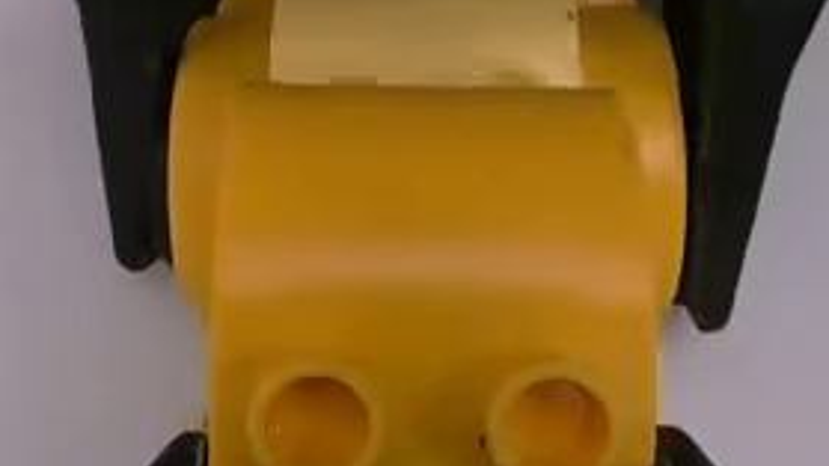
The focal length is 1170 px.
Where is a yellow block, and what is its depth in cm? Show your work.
Position in the image: (432, 268)
Endpoints: (212, 373), (655, 373)
Apparent size = 655 - 212 = 443 px
True size: about 3.2 cm
Depth = focal length * true size / apparent size = 1170 * 3.2 / 443 = 8.5 cm
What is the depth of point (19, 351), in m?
0.151
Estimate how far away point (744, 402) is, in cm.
15.0
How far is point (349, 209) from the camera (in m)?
0.088
